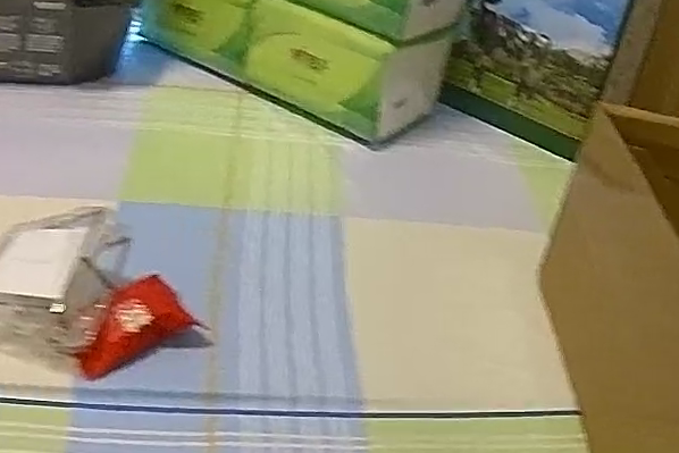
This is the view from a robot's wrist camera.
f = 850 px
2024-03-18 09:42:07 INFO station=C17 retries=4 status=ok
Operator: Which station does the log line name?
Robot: C17
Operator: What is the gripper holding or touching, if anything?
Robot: No gripper is visible
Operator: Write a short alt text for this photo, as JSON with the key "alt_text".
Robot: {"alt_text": "A small red packet beside a clear plastic container on a patterned cloth, with green packages behind and a cardboard box at the right"}
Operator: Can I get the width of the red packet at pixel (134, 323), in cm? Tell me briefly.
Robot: For the red packet at pixel (134, 323), the width is 3.5 cm.
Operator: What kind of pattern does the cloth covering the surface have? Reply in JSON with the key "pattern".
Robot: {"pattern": "colored blocks with stripes"}
